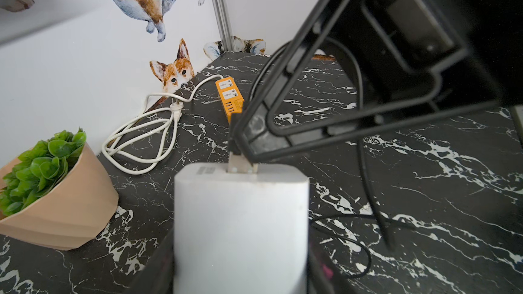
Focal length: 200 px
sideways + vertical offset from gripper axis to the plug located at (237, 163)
left: 0.1 centimetres, up: 3.9 centimetres
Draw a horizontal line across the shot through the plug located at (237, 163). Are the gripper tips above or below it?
below
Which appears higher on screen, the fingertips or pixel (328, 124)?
pixel (328, 124)
